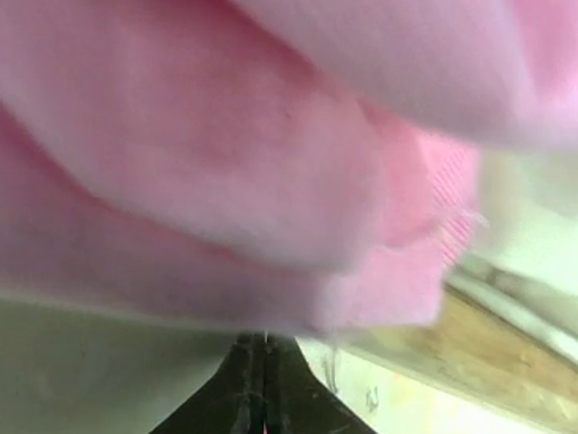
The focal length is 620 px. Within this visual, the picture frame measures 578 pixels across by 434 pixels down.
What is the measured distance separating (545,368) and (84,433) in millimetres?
134

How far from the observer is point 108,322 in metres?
0.127

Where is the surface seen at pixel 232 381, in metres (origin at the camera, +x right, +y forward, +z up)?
(-0.010, 0.104, -0.028)

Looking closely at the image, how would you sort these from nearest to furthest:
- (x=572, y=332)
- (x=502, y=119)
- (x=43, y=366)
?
1. (x=502, y=119)
2. (x=43, y=366)
3. (x=572, y=332)

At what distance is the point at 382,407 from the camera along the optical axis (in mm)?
190

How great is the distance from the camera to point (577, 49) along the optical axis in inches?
3.69

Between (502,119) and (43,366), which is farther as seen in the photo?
(43,366)

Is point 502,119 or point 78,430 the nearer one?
point 502,119

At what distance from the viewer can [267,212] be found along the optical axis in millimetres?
90

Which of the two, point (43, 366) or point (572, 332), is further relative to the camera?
point (572, 332)

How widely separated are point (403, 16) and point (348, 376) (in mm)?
121

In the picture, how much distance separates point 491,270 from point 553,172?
0.031 m

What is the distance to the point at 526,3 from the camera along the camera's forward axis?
0.291ft

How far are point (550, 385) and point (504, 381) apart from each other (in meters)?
0.023

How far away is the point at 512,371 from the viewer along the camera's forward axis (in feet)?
0.566

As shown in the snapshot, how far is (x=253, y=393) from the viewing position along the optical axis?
0.325 ft

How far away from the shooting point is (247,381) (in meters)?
0.104

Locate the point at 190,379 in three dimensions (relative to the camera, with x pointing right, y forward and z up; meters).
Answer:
(-0.023, 0.142, -0.038)

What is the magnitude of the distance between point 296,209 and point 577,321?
0.139 meters

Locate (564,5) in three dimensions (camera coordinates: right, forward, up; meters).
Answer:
(0.040, 0.092, 0.030)

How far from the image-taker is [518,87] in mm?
88

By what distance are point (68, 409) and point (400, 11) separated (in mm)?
98

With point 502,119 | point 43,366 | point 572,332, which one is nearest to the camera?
point 502,119
